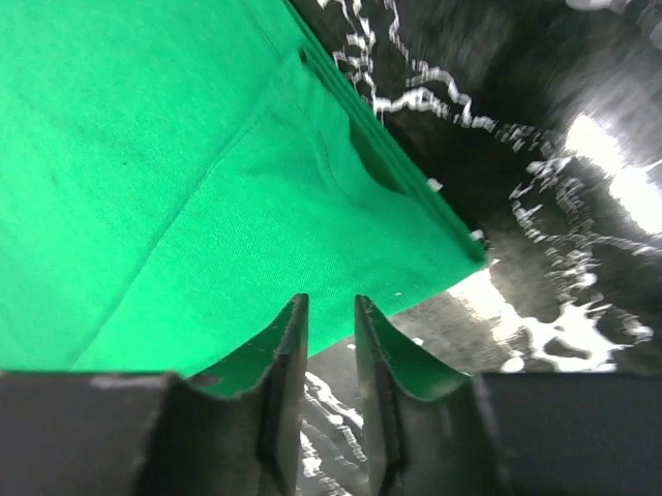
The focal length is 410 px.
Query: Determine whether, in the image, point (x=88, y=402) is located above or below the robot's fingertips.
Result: Point (x=88, y=402) appears below the robot's fingertips in the image.
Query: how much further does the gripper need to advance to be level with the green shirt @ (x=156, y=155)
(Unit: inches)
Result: Around 3.6 in to go.
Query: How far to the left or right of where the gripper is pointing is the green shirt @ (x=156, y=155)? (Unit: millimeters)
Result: Around 90 mm to the left.
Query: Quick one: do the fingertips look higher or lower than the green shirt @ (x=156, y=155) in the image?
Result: In the image, the fingertips appear lower than the green shirt @ (x=156, y=155).
